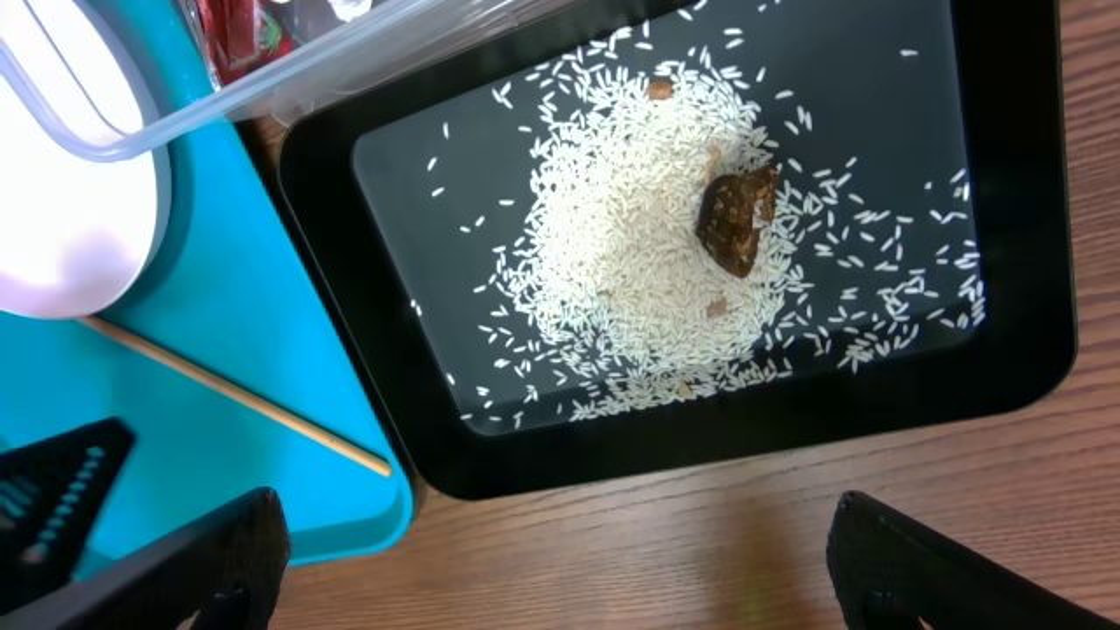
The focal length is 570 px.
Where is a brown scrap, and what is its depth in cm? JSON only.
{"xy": [737, 207], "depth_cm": 21.7}
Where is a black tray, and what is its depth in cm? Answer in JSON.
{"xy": [986, 375], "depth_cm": 23.3}
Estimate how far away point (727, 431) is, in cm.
26.5
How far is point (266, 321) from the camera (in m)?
0.308
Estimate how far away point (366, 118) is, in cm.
24.8
